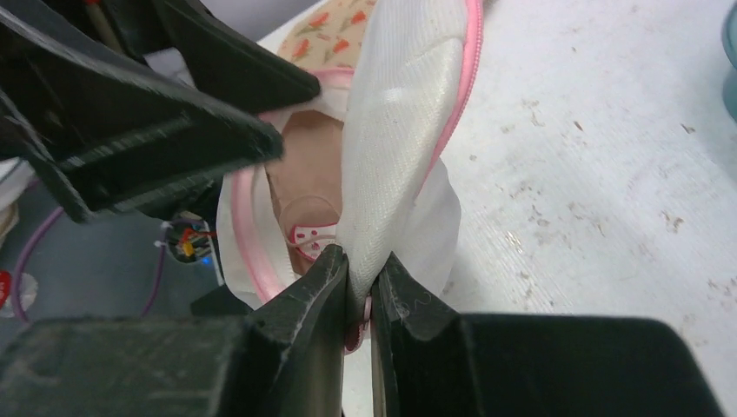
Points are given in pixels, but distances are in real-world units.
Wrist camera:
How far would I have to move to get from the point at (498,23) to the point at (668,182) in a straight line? 26.1 cm
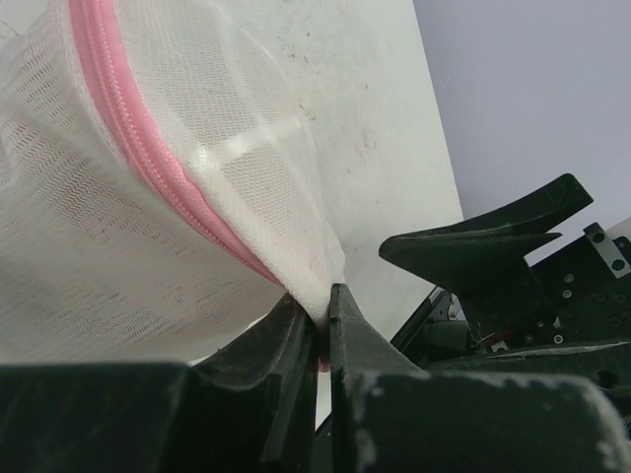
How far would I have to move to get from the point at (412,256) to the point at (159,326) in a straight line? 13.6 cm
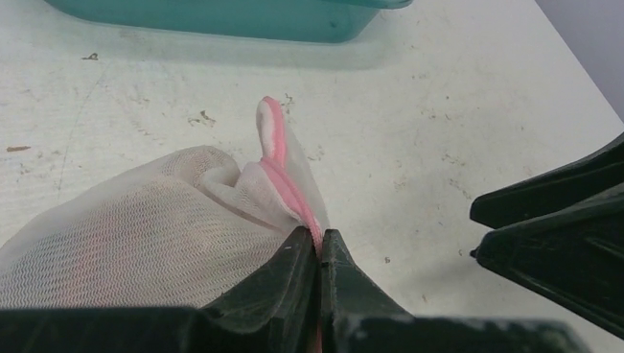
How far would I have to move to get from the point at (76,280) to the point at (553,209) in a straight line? 23.7 cm
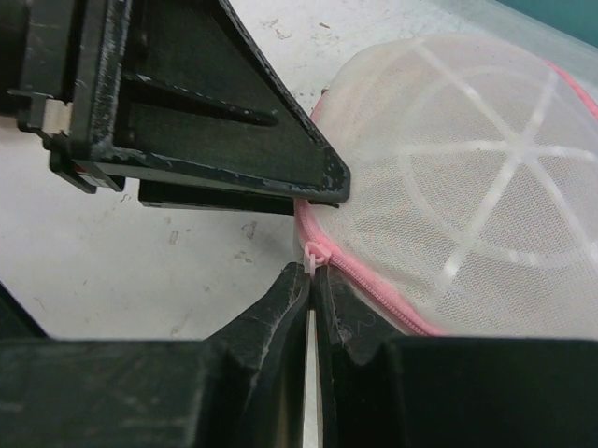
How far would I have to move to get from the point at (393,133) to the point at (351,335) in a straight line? 10.9 cm
